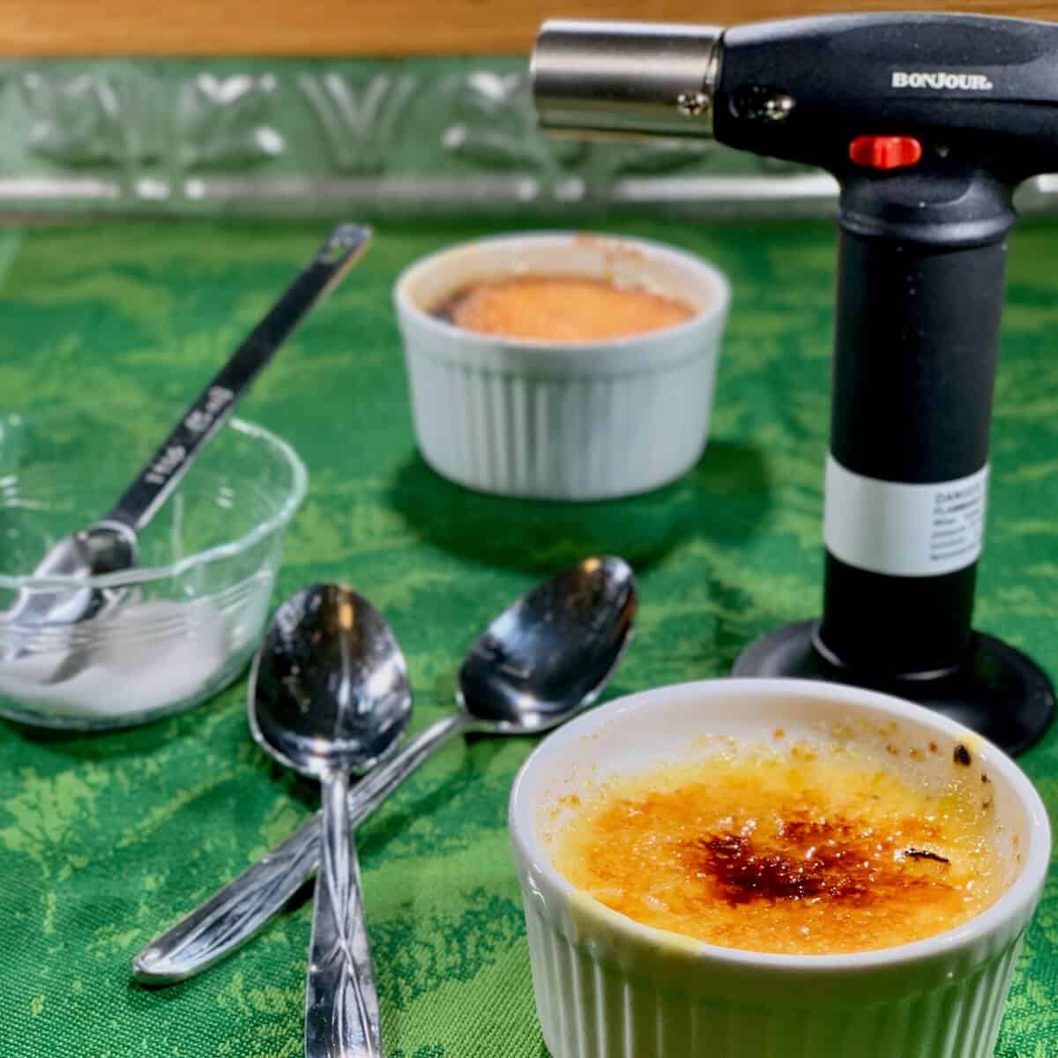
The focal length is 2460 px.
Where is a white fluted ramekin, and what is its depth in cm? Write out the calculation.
Location: (562, 382)
Edge pixels: (407, 372), (715, 372)
Apparent span = 715 - 407 = 308 px
Actual span ~ 8.0 cm
Distance from the camera = focal length * actual span / apparent span = 2460 * 8.0 / 308 = 63.9 cm
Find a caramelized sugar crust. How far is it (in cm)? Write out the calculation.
Location: (784, 852)
Edge pixels: (555, 845), (996, 864)
Apparent span = sqrt((996 - 555)**2 + (864 - 845)**2) = 441 px
Actual span ~ 8.0 cm
Distance from the camera = focal length * actual span / apparent span = 2460 * 8.0 / 441 = 44.6 cm
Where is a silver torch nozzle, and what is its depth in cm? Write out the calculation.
Location: (625, 78)
Edge pixels: (532, 75), (718, 78)
Apparent span = sqrt((718 - 532)**2 + (78 - 75)**2) = 186 px
Actual span ~ 3.8 cm
Distance from the camera = focal length * actual span / apparent span = 2460 * 3.8 / 186 = 50.3 cm
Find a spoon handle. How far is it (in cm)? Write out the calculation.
Location: (275, 874)
Edge pixels: (142, 982), (465, 715)
Apparent span = sqrt((465 - 142)**2 + (982 - 715)**2) = 419 px
Actual span ~ 8.2 cm
Distance from the camera = focal length * actual span / apparent span = 2460 * 8.2 / 419 = 48.1 cm
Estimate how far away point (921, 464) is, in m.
0.508
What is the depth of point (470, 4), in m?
0.691
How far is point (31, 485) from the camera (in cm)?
61.1
